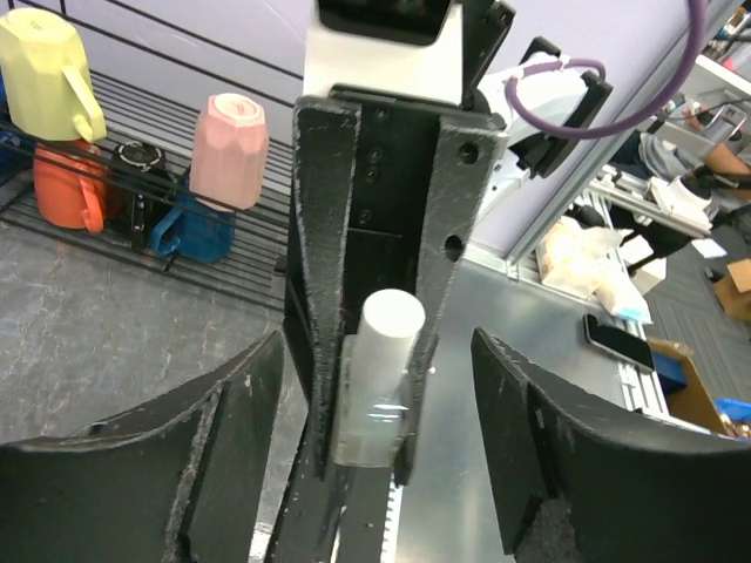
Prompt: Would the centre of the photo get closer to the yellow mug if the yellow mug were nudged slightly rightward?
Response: yes

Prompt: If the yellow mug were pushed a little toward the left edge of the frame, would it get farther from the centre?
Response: yes

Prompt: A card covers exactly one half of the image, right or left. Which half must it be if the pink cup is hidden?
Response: left

